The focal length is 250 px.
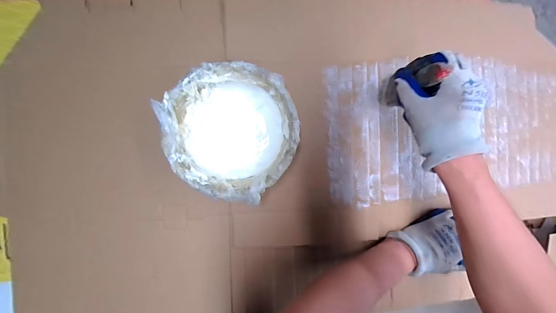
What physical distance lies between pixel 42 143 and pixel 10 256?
207mm

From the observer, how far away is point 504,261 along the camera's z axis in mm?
254

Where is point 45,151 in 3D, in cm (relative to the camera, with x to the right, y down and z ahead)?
(-45.6, -0.9, 48.9)

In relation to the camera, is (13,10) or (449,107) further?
(13,10)

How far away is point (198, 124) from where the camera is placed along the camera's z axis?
1.305ft

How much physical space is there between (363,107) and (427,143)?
16.3 centimetres

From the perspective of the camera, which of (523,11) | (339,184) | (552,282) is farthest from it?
(523,11)

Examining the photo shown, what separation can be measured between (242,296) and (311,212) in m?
0.19

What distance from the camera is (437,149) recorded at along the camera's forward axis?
0.28m

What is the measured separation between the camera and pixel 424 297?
1.563 ft

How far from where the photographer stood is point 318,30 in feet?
1.45

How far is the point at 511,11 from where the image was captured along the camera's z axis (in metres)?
0.49

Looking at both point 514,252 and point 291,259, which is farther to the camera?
point 291,259

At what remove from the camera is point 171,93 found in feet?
1.17

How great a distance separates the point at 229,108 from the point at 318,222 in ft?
0.82

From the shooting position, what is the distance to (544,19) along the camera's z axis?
52.87 inches

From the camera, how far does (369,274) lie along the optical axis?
352 mm

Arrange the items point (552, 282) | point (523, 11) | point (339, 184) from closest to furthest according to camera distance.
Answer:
point (552, 282), point (339, 184), point (523, 11)

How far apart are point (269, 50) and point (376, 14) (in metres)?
0.21

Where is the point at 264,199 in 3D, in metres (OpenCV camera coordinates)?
(-0.023, 0.074, 0.434)

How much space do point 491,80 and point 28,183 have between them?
2.821 ft

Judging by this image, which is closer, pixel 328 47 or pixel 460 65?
pixel 460 65

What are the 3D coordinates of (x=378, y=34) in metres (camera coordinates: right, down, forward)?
(0.181, -0.219, 0.449)
